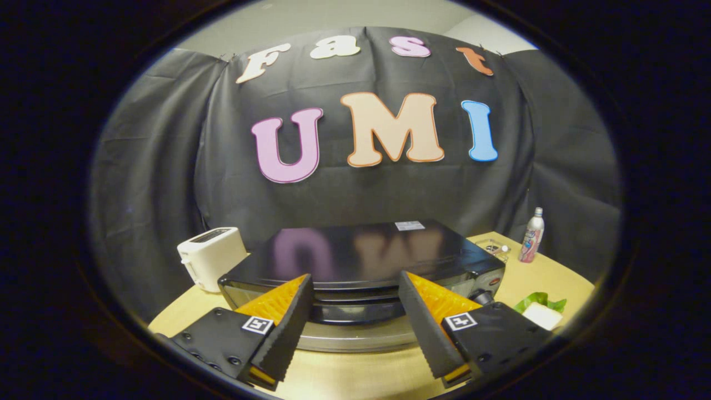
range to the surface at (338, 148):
59.5cm
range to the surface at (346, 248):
23.2cm
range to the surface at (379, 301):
14.1cm
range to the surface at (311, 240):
26.7cm
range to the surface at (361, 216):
65.3cm
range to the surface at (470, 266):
15.5cm
